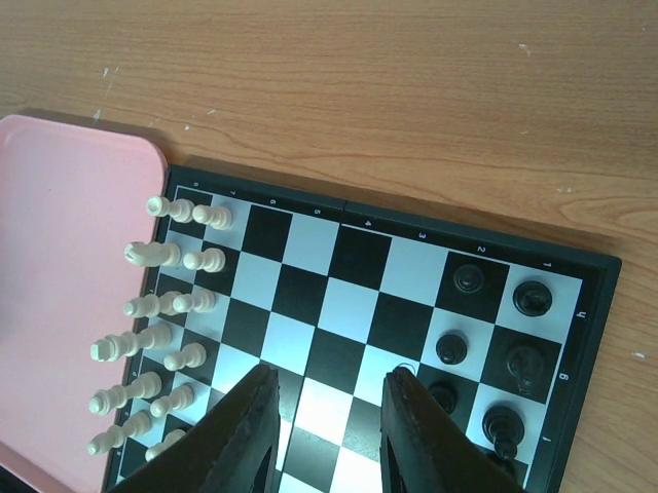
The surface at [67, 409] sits 13.5 in from the camera.
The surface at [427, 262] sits 8.7 in from the camera.
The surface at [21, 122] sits 14.6 in from the camera.
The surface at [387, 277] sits 9.0 in from the camera.
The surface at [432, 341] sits 8.6 in from the camera.
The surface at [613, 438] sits 7.9 in from the camera.
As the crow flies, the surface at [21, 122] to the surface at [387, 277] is 14.7 in.
